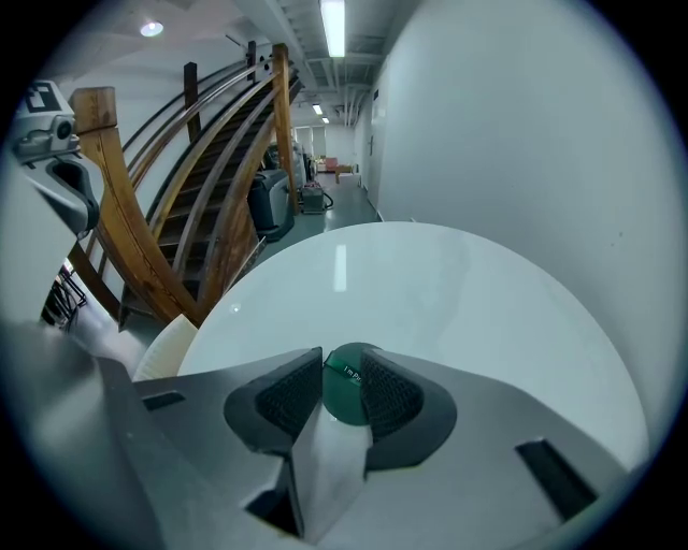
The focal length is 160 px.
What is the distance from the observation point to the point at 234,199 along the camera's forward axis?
107.7cm

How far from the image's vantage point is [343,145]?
3.547 metres

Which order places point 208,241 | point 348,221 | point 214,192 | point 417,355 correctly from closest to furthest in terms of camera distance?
point 417,355
point 208,241
point 214,192
point 348,221

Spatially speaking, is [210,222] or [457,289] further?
[210,222]

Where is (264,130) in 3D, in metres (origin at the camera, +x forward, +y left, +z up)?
(1.323, 0.853, 1.531)

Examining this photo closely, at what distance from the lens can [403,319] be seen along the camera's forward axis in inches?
5.69

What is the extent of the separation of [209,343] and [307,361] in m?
0.109

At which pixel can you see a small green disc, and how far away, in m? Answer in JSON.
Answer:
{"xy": [344, 395], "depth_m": 0.099}

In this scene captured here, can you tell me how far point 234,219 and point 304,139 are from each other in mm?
3635

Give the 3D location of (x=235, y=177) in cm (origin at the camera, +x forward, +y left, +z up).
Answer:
(107.1, 87.8, 76.4)

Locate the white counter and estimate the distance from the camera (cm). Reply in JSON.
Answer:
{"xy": [430, 290], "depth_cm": 17.1}

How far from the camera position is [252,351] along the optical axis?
4.67 inches

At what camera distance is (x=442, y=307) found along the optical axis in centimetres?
15.3

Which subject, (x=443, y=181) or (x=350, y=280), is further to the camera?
(x=443, y=181)

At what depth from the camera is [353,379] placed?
105 mm

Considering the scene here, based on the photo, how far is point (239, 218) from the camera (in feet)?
3.846

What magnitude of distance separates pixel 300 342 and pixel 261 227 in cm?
181.4

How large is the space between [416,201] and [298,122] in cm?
405.3

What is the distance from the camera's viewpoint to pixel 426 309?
5.98 inches
